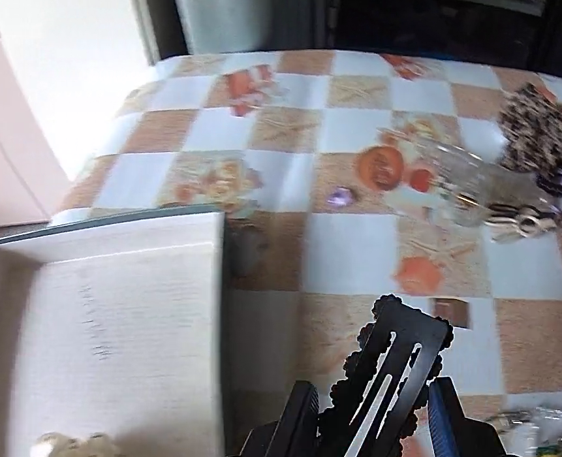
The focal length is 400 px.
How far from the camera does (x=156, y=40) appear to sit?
479 millimetres

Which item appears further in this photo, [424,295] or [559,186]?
[559,186]

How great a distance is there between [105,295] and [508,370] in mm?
265

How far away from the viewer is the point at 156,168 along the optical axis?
13.38 inches

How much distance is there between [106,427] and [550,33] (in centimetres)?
92.0

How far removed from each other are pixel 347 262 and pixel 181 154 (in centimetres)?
18.3

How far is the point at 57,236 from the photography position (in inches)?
10.48

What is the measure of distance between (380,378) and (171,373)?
0.490ft

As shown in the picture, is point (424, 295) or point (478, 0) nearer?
point (424, 295)

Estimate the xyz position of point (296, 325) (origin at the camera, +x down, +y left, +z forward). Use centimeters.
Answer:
(5.7, -0.9, 23.5)

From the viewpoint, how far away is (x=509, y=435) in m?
0.172

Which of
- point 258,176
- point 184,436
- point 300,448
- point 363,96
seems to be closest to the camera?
point 300,448

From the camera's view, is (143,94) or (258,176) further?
(143,94)

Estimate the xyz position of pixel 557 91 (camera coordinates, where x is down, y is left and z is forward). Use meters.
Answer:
(-0.177, -0.310, 0.374)

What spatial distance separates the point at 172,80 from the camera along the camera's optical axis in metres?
0.435

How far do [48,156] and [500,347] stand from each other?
0.953 metres

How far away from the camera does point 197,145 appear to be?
1.154 feet

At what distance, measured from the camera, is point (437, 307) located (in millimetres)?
229

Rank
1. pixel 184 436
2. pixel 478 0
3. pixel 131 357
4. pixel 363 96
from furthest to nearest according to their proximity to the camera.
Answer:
1. pixel 478 0
2. pixel 363 96
3. pixel 131 357
4. pixel 184 436

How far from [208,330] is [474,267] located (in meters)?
0.176

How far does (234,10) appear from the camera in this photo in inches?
16.74

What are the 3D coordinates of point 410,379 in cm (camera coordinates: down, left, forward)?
(4.4, -3.7, 10.8)

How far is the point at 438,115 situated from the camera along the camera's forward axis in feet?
1.141
